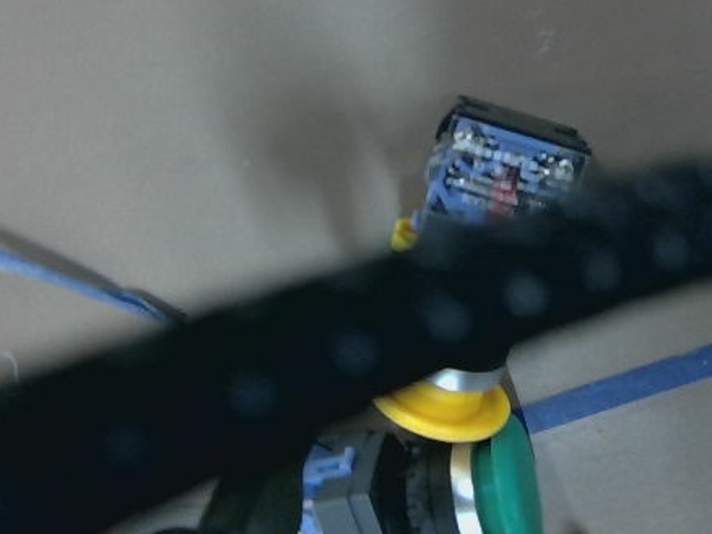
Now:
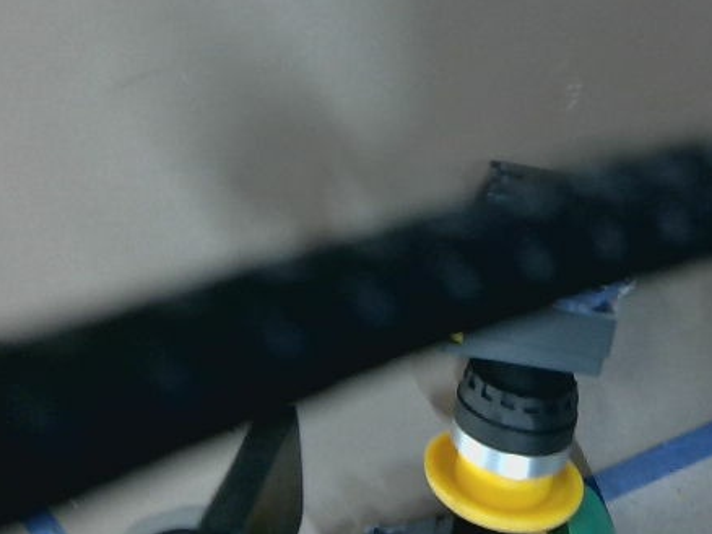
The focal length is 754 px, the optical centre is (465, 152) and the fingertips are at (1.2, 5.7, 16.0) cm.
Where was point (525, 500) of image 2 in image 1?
[455, 413]
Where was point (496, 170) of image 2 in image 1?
[462, 102]
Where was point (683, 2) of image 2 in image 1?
out of view
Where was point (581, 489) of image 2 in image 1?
[507, 411]
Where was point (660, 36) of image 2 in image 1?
out of view
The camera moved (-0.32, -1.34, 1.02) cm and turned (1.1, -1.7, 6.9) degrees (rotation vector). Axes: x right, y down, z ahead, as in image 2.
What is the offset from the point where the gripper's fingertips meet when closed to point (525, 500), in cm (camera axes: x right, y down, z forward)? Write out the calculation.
Match in image 1: (455, 413)
Lens distortion: small
With the camera's turn undone = (455, 413) rotated by (-1.1, 1.7, -6.9) degrees = (510, 427)
Shift in y = 427 - 500 = -73 px
Pixels from centre = 427 - 152 = 275 px
Depth = (focal length * move down - pixels from centre * move ahead) / shift = (754 * (-1.34) - 275 * 1.02) / (-73) = (-1010.36 - 280.5) / (-73) = -1290.86 / (-73) = 17.7 cm
Right of the camera = (x - centre x) * depth / focal length = (525 - 465) * 17.7 / 754 = 1.4 cm
Down from the camera = (y - centre y) * depth / focal length = (500 - 152) * 17.7 / 754 = 8.2 cm
From the fingertips = (right, down, depth) - fingertips = (1.4, 8.2, 17.7) - (1.2, 5.7, 16.0) = (0.2, 2.5, 1.7) cm
Between the fingers? no
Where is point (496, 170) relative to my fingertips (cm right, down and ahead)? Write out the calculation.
Match in image 1: (462, 102)
Lens distortion: small
With the camera's turn undone = (462, 102) rotated by (-1.1, 1.7, -6.9) degrees = (479, 116)
Shift in y = 116 - 170 = -54 px
Pixels from centre = 116 - 152 = -36 px
Depth = (focal length * move down - pixels from centre * move ahead) / shift = (754 * (-1.34) - (-36) * 1.02) / (-54) = (-1010.36 - (-36.72)) / (-54) = -973.64 / (-54) = 18.0 cm
Right of the camera = (x - centre x) * depth / focal length = (496 - 465) * 18.0 / 754 = 0.7 cm
Down from the camera = (y - centre y) * depth / focal length = (170 - 152) * 18.0 / 754 = 0.4 cm
From the fingertips = (right, down, depth) - fingertips = (0.7, 0.4, 18.0) - (1.2, 5.7, 16.0) = (-0.5, -5.3, 2.0) cm
Between the fingers? no
